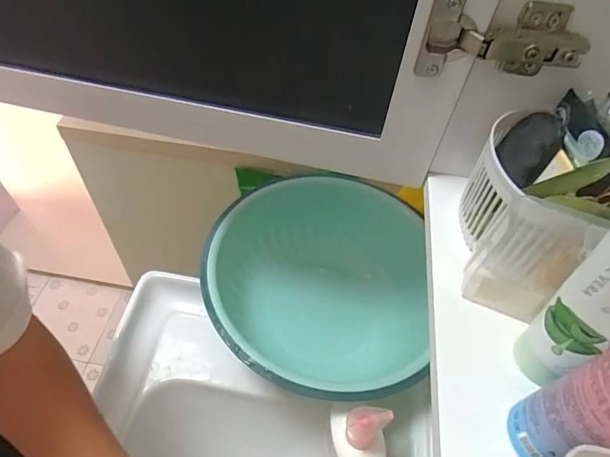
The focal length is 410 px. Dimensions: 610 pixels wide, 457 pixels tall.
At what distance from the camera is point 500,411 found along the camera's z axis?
28.3 centimetres

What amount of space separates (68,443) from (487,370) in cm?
38.1

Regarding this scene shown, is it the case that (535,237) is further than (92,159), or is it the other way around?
(92,159)

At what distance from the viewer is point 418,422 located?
1.800 ft

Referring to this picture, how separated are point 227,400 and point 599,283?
1.721 feet

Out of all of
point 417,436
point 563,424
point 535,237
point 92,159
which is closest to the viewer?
point 563,424

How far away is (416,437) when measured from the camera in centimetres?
54.3

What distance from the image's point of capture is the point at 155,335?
0.632 m

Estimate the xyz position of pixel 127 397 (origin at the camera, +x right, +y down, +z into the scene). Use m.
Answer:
(-0.265, 0.252, 0.600)

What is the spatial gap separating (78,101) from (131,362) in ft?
1.260

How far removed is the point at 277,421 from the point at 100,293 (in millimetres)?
1144

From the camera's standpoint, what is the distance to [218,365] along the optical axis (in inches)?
24.80

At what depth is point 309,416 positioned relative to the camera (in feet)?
1.995

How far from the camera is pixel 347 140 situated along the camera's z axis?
0.395 meters

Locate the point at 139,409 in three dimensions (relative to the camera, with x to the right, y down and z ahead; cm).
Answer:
(-24.8, 27.0, 60.3)

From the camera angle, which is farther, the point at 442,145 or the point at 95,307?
the point at 95,307

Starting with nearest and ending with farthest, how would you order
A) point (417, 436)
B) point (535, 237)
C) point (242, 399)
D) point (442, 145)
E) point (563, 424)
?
1. point (563, 424)
2. point (535, 237)
3. point (442, 145)
4. point (417, 436)
5. point (242, 399)

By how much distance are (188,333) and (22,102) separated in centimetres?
39.0

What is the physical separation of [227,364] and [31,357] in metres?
0.299

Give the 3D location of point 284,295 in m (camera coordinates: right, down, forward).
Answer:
(-0.033, 0.105, 0.653)

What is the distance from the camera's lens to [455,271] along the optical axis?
1.094 feet

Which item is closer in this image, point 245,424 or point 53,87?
point 53,87

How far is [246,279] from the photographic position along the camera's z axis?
2.100 ft
